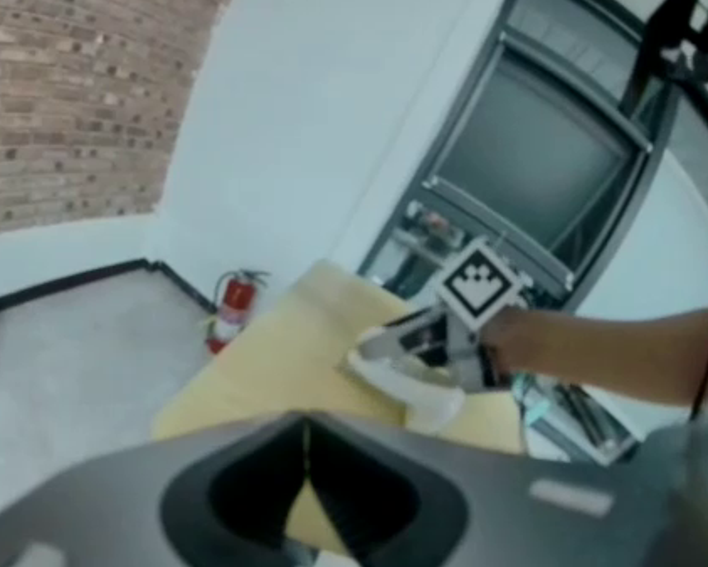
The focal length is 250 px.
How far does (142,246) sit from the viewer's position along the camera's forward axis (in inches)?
45.23

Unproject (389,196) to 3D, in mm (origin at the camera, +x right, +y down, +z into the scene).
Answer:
(129, -307, 880)

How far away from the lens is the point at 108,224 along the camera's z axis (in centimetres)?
88.5

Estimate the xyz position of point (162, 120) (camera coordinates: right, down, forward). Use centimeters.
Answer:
(-88.1, -80.8, 87.4)

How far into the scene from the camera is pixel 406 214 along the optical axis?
3.809 ft

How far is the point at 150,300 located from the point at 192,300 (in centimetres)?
24.2

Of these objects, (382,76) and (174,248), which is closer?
(382,76)

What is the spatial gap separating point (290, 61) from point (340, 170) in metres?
0.523

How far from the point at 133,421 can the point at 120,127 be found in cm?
123.9

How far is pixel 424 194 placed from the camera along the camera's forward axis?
1104mm

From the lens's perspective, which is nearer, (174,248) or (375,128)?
(375,128)

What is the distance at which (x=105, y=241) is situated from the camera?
901 millimetres

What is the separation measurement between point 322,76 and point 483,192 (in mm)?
909

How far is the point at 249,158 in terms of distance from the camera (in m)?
0.967

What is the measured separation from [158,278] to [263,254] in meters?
0.759

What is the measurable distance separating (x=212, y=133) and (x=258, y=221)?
50.0cm

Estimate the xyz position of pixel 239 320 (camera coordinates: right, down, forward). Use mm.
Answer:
(-502, 167, 1038)

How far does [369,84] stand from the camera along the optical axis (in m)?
0.791

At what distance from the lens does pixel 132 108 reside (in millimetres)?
702

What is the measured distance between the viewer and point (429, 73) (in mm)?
734

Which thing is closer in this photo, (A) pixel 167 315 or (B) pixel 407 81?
(B) pixel 407 81
